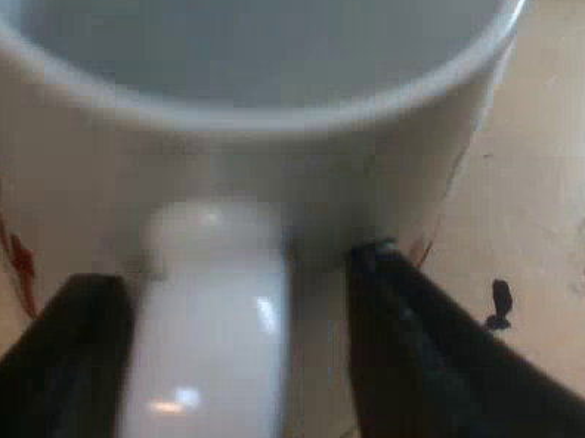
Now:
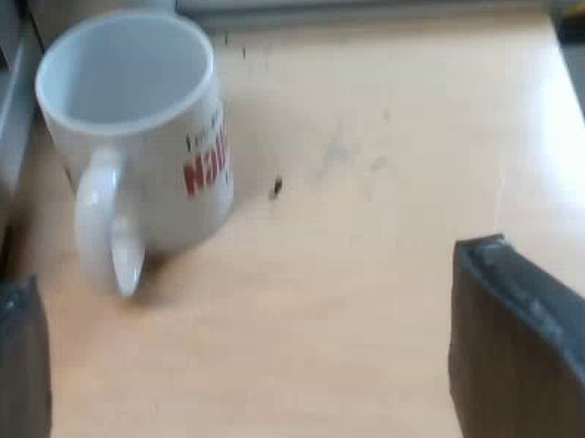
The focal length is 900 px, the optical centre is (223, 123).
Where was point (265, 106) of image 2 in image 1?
hidden
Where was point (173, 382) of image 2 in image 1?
out of view
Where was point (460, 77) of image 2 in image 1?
out of view
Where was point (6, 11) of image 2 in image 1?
out of view
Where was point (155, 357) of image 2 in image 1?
out of view
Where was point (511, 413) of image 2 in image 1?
on the gripper
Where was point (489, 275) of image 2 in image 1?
on the gripper
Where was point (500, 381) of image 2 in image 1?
on the gripper
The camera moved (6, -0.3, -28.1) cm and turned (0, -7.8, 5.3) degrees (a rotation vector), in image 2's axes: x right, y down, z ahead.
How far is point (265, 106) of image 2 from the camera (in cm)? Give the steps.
Match in image 1: hidden, so can't triangulate
Estimated depth ≈ 51.5 cm
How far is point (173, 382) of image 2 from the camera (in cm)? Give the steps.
Match in image 1: out of view, so can't triangulate
Estimated depth ≈ 39.9 cm
